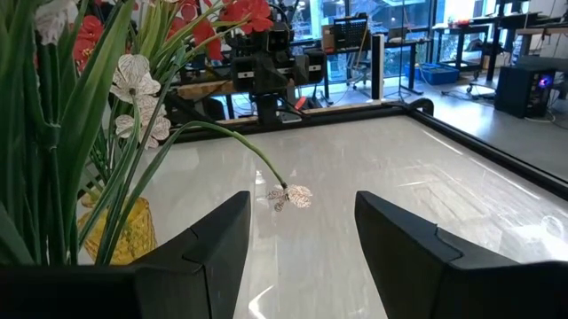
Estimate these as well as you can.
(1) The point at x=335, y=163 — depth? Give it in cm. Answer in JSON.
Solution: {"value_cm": 55.0}
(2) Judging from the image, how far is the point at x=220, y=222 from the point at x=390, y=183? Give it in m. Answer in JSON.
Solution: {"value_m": 0.427}
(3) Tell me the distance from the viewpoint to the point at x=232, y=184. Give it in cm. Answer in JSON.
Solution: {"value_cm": 50.1}
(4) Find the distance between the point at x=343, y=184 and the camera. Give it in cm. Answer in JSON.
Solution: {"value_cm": 47.1}
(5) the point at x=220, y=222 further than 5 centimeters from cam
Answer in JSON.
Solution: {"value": true}
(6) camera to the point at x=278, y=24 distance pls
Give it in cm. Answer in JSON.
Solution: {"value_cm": 52.6}
